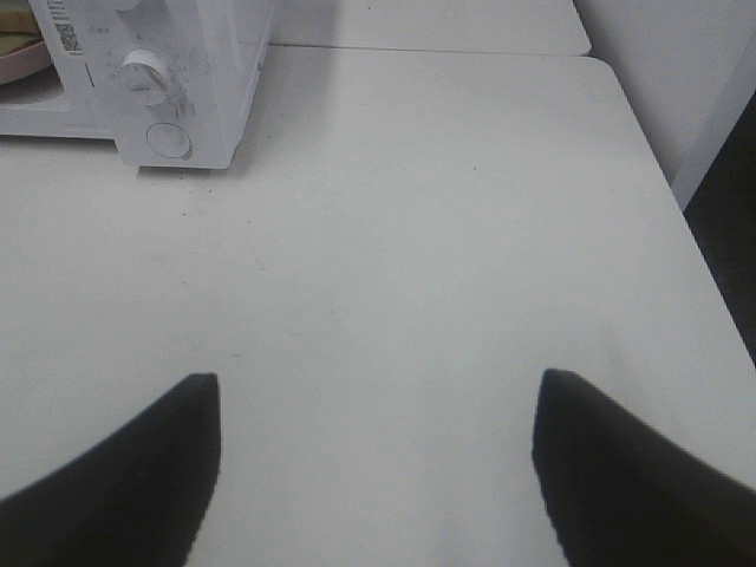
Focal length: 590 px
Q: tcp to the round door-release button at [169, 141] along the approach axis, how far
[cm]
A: To be level with the round door-release button at [169, 141], the gripper must still advance 40.1 cm.
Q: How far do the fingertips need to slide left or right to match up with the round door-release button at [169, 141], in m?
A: The side-to-side move that centers the gripper on the round door-release button at [169, 141] is 0.165 m left.
